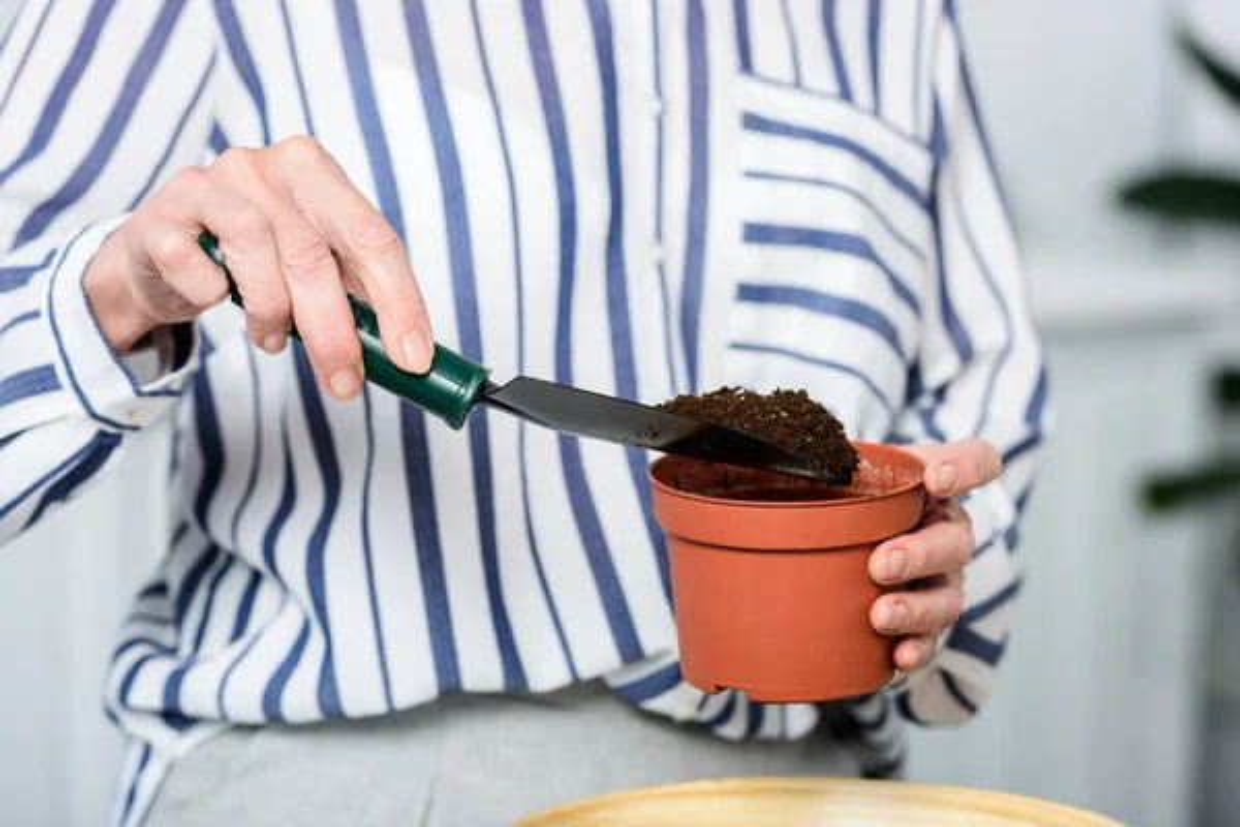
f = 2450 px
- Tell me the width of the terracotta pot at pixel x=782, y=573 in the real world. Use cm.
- 12.8 centimeters
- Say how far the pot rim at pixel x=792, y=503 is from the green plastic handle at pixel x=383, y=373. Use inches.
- 7.2 inches
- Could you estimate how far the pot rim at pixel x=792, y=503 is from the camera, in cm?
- 103.2 centimeters
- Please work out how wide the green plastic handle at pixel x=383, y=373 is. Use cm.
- 2.9 centimeters
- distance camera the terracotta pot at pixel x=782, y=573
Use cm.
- 104.6 centimeters
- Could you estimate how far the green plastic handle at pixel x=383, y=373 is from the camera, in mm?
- 1041 millimeters
